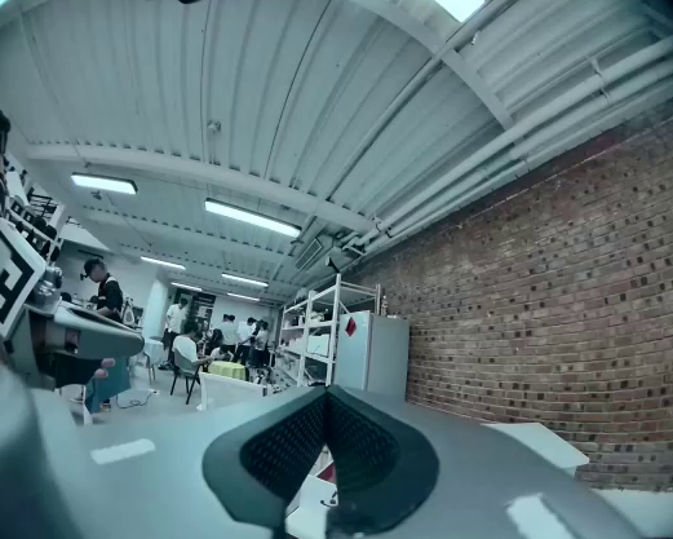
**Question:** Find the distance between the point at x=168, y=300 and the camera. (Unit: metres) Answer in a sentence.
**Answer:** I'd estimate 5.17 meters.

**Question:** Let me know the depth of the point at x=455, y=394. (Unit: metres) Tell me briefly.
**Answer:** Roughly 1.19 meters.

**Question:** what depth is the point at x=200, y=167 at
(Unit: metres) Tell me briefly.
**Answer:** Roughly 1.70 meters.

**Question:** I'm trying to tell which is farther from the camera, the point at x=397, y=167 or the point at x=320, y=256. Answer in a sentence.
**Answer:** The point at x=320, y=256 is more distant.

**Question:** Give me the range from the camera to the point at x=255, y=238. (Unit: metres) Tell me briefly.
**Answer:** 3.29 meters or so.

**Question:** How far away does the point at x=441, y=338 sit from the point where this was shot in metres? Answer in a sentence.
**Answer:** I'd estimate 1.50 meters.

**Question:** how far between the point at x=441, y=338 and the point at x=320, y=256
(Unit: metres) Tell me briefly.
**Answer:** Straight line: 2.15 meters.

